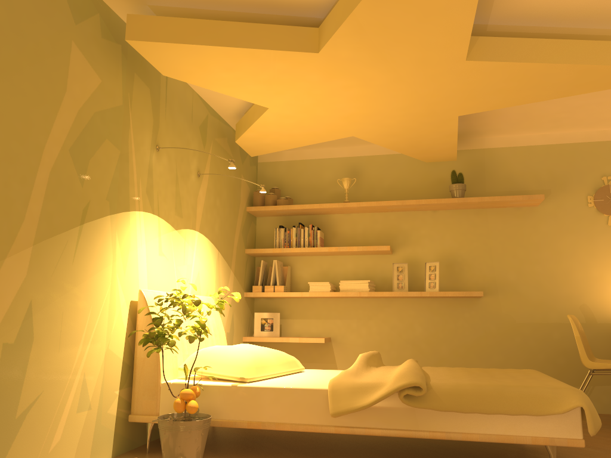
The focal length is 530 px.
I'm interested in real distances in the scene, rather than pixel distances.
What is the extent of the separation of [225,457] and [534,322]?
295cm

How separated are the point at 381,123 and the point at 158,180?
1.65m

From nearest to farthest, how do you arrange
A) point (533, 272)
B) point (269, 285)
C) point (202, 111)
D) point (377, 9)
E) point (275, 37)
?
point (377, 9)
point (275, 37)
point (202, 111)
point (533, 272)
point (269, 285)

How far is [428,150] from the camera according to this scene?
14.7 feet

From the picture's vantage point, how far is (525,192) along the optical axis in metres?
4.71

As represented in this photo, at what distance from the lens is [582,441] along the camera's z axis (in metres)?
2.37

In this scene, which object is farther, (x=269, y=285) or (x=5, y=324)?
(x=269, y=285)

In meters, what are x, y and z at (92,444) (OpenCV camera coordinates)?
(-1.06, 1.07, 2.63)

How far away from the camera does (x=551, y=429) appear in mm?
2414

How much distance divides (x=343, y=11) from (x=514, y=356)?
10.8ft

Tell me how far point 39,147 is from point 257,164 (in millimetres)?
3104

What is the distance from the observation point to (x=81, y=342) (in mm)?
2568

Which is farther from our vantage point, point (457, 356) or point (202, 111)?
point (457, 356)

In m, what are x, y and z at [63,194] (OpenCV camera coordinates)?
(-1.13, -0.16, 2.48)

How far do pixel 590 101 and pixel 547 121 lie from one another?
17.4 inches

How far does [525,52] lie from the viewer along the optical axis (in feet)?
9.73

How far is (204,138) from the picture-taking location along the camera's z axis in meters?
4.09

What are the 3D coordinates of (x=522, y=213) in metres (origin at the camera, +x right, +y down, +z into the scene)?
(1.93, -0.13, 4.69)

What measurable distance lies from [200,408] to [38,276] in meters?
1.08

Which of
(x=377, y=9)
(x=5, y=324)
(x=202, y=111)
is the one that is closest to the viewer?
(x=5, y=324)

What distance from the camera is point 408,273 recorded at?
483 centimetres

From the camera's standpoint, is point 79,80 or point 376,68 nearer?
point 79,80

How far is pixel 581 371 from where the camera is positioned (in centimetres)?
437
